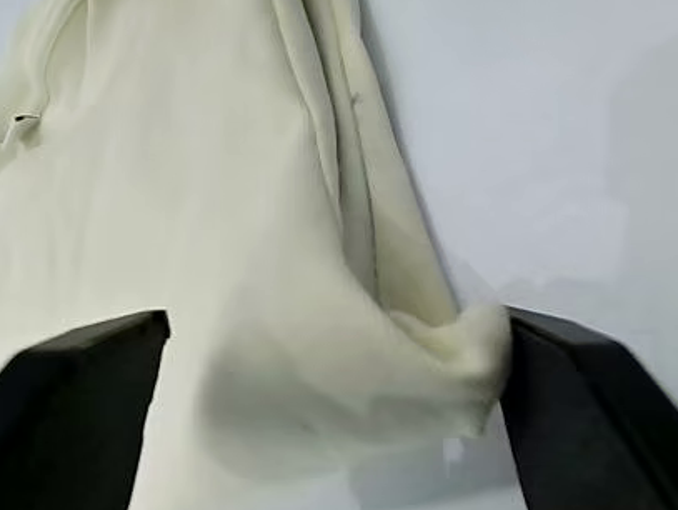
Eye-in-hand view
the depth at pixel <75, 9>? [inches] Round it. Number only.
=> 10
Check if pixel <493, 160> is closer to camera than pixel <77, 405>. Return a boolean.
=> false
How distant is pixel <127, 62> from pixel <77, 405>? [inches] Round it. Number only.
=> 7
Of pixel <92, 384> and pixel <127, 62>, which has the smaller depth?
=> pixel <92, 384>
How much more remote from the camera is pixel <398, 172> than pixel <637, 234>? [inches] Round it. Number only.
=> 1
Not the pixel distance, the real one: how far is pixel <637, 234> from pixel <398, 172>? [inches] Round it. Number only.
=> 2
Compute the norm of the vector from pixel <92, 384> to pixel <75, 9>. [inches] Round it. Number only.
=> 9
